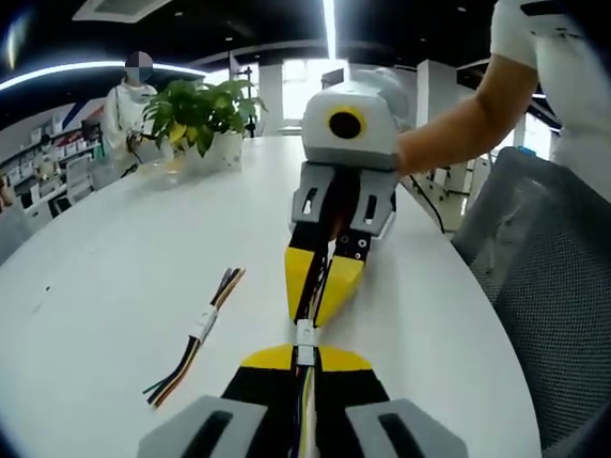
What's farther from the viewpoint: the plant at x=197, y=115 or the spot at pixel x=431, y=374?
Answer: The plant at x=197, y=115
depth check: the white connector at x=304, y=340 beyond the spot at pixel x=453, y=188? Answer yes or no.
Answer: No
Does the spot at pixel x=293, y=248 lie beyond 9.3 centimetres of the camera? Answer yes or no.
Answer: Yes
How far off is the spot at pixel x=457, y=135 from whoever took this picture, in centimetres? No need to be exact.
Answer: 23 centimetres
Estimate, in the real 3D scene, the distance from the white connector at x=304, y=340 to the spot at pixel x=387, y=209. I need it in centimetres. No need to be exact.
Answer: 11 centimetres
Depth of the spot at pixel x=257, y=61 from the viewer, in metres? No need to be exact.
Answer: 4.28 metres
